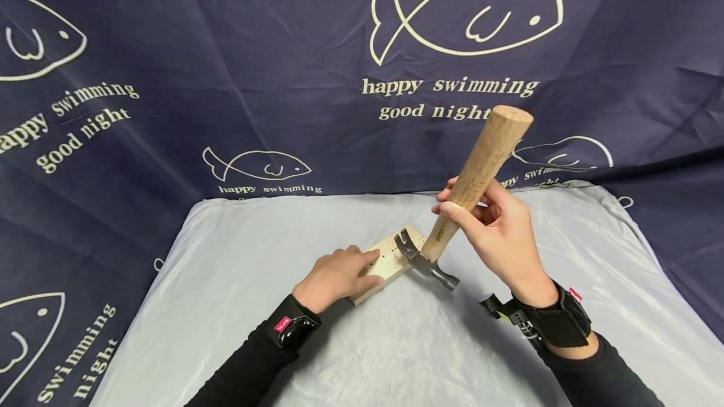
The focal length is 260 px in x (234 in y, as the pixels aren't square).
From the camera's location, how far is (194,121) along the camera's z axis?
1.595ft

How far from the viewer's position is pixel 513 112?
22.6 centimetres

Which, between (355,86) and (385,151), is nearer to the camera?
(355,86)

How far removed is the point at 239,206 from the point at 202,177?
0.374ft

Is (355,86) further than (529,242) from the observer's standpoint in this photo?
Yes

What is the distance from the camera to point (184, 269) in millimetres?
562

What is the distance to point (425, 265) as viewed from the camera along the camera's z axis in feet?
1.451

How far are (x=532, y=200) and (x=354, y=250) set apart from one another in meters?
0.479

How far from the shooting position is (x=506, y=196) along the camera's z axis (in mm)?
287

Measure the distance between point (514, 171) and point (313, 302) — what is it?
53.9 cm

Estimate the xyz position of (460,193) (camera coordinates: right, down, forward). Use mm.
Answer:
(108, -13, 301)

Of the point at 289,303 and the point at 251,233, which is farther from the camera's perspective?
the point at 251,233

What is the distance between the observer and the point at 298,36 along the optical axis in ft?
1.143

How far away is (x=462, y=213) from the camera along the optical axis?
1.002 feet

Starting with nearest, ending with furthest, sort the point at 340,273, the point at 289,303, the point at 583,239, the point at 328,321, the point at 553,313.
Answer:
the point at 553,313, the point at 289,303, the point at 340,273, the point at 328,321, the point at 583,239

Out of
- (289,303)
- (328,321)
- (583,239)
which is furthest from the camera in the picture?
(583,239)

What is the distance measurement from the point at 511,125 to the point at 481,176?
65mm

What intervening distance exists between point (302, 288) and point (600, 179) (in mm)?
750

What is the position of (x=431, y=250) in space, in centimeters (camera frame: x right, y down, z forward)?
(10.1, 8.2, 40.8)

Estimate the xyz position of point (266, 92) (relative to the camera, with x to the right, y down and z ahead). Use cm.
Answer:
(-15.7, -19.3, 41.5)

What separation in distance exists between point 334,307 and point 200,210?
17.57 inches

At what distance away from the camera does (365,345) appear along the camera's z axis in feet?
1.488

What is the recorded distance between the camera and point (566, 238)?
0.574 meters
